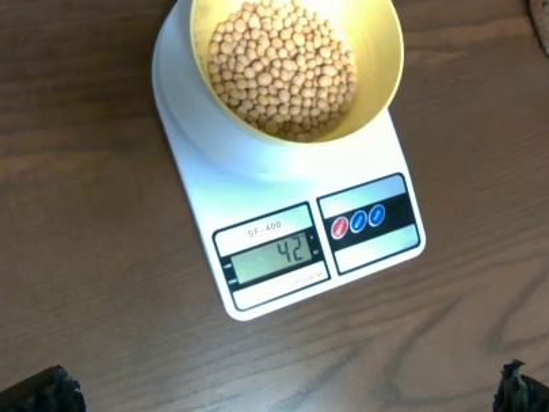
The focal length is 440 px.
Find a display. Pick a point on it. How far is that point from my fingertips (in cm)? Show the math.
Where the fingertips would meet: pixel (286, 400), depth ≈ 9.5 cm
Display: pixel (279, 255), depth ≈ 29.0 cm
Forward = object depth − fingertip depth = 29.0 − 9.5 = 19.5 cm
Right of the fingertips ≈ -0.7 cm
Down from the fingertips ≈ -2.6 cm
Distance = √(forward² + right² + down²) = √(19.5² + (-0.7)² + (-2.6)²) = 19.7 cm
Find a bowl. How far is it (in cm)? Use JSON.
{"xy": [370, 38], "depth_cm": 26.9}
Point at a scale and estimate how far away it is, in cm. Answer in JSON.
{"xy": [307, 214], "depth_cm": 29.4}
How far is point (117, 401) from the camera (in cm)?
27.9
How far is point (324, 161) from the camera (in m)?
0.287
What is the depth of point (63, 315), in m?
0.275
